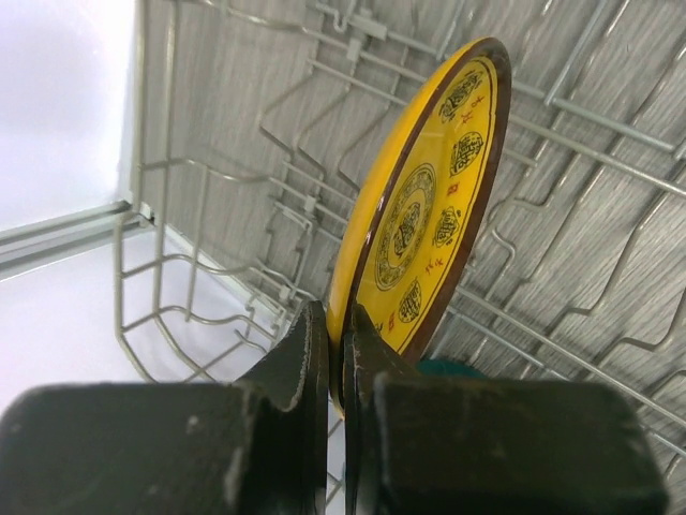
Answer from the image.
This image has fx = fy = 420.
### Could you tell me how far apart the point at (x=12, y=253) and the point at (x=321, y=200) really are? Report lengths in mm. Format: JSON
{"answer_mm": 294}

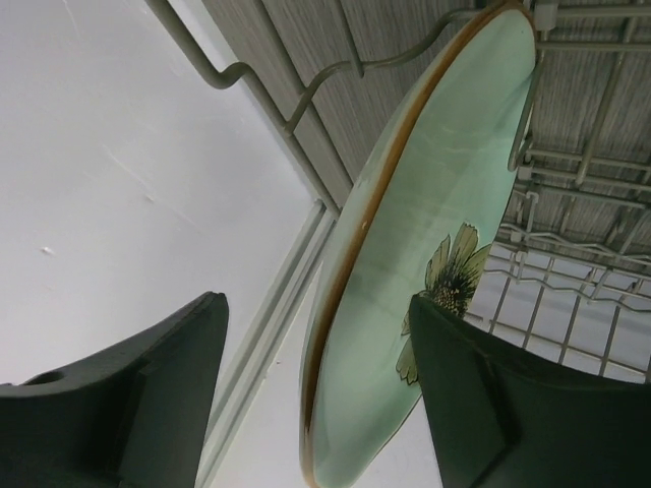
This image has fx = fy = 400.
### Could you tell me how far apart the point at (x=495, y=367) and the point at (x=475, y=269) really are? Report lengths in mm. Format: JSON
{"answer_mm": 189}

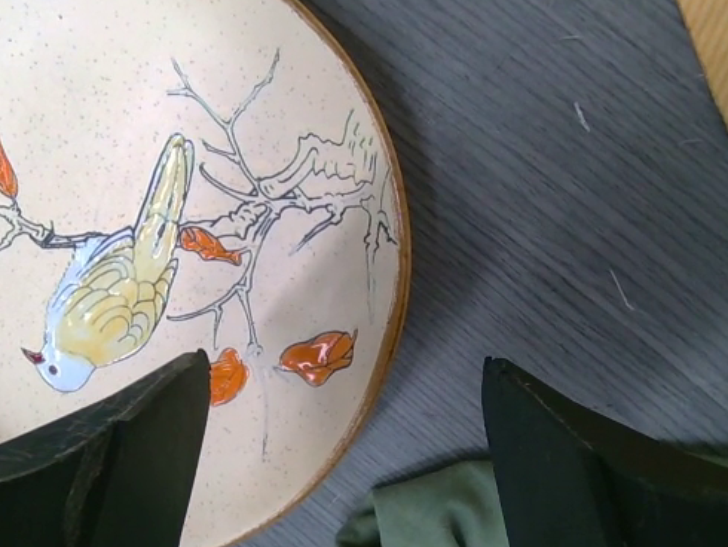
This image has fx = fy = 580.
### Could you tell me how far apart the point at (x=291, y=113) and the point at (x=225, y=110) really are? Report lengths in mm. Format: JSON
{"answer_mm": 22}

